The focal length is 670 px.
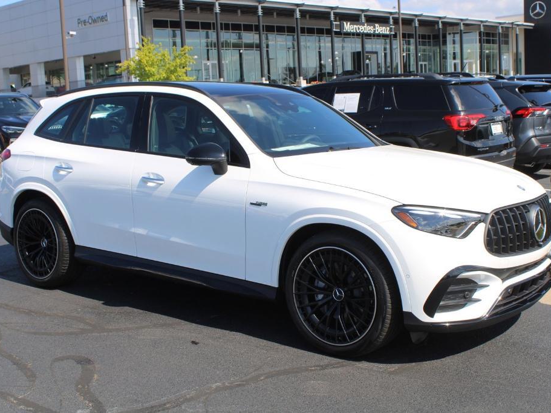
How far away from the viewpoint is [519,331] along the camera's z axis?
4.91m

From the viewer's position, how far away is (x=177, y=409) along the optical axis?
3.80 m

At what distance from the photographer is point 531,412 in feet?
12.0

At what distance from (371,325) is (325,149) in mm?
1564

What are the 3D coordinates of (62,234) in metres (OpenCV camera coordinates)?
(-1.91, 0.25, 6.01)

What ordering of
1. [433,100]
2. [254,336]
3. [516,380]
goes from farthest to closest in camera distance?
[433,100], [254,336], [516,380]

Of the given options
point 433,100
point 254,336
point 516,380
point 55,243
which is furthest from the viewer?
point 433,100

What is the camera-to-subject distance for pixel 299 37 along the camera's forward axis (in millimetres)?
53932

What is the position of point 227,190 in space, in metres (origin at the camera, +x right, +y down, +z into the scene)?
(-0.35, -0.11, 4.87)

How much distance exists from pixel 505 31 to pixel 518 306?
270 feet

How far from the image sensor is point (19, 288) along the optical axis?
638 cm

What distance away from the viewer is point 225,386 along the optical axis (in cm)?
409

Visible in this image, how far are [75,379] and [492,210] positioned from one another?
283cm

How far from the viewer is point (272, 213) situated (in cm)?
461

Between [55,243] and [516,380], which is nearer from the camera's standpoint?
[516,380]

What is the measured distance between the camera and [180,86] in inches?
219

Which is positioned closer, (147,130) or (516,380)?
(516,380)

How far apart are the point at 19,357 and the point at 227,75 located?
5522 centimetres

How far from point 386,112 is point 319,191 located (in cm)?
625

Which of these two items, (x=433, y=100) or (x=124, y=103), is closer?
(x=124, y=103)

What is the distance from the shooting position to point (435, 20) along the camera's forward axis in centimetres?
6558

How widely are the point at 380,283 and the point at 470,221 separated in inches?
26.4

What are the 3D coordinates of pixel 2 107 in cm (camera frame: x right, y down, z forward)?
(-764, -277, 1874)
